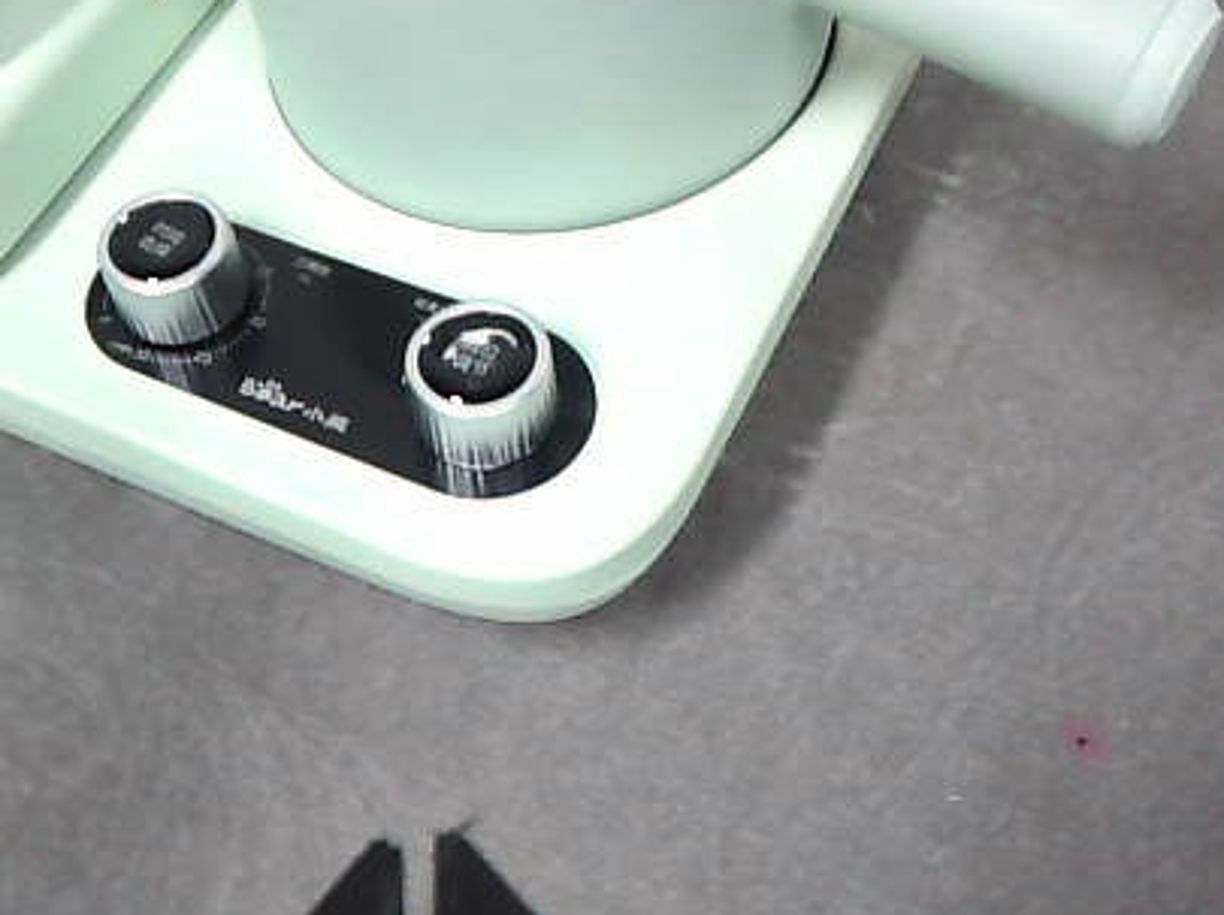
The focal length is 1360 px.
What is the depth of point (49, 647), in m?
0.364
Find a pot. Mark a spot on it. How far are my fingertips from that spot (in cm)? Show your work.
Where the fingertips would meet: pixel (422, 883), depth ≈ 12.3 cm
Pot: pixel (557, 55), depth ≈ 29.2 cm
Ahead = object depth − fingertip depth = 29.2 − 12.3 = 16.9 cm
Right of the fingertips ≈ 3.0 cm
Down from the fingertips ≈ -13.7 cm
Straight-line distance = √(ahead² + right² + down²) = √(16.9² + 3.0² + (-13.7)²) = 22.0 cm
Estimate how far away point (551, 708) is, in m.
0.338
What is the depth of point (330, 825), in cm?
33.0
